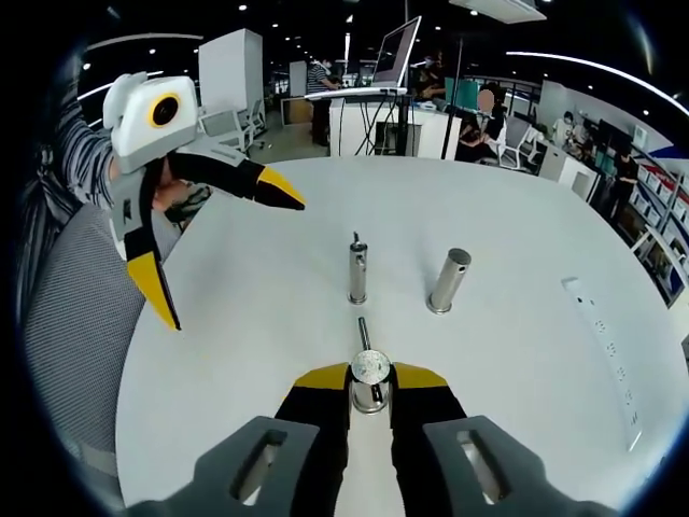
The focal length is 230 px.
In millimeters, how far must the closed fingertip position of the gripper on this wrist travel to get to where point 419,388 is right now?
50

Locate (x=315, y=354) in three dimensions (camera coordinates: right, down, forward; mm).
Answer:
(-34, 73, 173)

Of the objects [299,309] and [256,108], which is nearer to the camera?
[299,309]

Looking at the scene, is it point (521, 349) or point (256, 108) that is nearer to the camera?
point (521, 349)

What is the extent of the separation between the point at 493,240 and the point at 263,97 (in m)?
5.118

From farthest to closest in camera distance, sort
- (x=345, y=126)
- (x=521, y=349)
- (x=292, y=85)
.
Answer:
1. (x=292, y=85)
2. (x=345, y=126)
3. (x=521, y=349)

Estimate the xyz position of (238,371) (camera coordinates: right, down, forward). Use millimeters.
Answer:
(-99, 88, 155)

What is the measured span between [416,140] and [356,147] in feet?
1.793

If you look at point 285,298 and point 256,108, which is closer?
point 285,298

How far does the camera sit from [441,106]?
1835mm

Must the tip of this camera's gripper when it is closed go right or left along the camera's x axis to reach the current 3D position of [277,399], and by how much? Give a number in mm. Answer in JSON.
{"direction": "left", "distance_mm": 65}

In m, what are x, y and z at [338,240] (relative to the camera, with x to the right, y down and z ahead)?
(-0.024, -0.029, 0.277)

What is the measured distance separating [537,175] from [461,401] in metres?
3.756

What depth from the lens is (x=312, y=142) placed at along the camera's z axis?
3.264 metres

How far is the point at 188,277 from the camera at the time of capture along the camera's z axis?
0.738 feet

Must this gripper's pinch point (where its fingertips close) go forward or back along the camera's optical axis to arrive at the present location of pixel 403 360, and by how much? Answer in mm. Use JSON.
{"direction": "forward", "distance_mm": 45}

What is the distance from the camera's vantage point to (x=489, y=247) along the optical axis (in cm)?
27.9

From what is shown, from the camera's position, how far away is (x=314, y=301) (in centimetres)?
21.1

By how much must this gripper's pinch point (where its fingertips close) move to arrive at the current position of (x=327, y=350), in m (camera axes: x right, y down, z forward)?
(-0.029, 0.008, 0.051)

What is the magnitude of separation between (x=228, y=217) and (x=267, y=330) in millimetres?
228

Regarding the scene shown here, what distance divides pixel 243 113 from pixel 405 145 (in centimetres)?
369.1

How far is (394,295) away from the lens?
0.717ft

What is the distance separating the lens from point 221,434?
0.371 feet

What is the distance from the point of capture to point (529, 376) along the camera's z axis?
14.9 centimetres

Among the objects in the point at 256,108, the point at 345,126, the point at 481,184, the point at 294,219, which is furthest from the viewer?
the point at 256,108

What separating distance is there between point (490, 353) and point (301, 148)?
3522mm

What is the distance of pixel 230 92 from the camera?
2568mm
